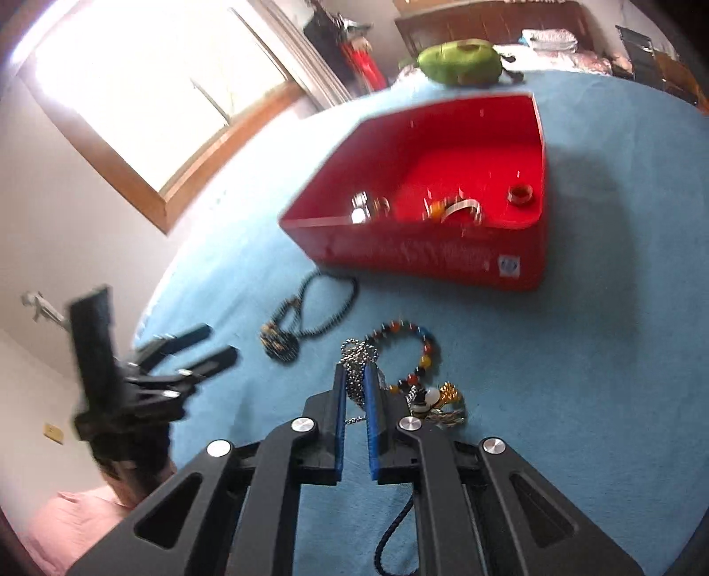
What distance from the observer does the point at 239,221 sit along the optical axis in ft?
1.737

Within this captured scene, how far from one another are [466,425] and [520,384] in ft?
0.142

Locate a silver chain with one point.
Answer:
[356,359]

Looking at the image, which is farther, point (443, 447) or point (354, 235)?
point (354, 235)

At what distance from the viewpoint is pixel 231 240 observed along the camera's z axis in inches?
19.48

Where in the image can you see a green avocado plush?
[460,62]

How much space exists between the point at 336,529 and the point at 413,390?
0.123 meters

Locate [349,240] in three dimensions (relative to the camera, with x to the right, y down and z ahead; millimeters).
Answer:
(-4, -52, 225)

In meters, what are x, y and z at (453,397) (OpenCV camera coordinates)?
(0.066, 0.063, 0.165)

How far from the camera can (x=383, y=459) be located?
0.067m

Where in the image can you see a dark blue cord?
(394, 527)

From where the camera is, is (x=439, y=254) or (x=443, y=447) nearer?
(x=443, y=447)

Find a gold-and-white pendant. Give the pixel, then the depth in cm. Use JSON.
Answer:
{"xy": [438, 399], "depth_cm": 16.5}

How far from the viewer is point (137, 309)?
1.133 metres

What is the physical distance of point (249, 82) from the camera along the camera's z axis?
137.1 centimetres

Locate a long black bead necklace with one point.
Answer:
(323, 310)

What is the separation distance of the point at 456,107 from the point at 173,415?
418mm

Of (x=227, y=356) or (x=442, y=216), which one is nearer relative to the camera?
(x=227, y=356)

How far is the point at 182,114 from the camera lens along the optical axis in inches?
44.13

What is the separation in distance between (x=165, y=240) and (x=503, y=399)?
5.212ft

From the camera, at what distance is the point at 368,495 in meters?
0.155

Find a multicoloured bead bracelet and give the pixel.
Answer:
(421, 350)

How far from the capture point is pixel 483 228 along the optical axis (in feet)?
0.459
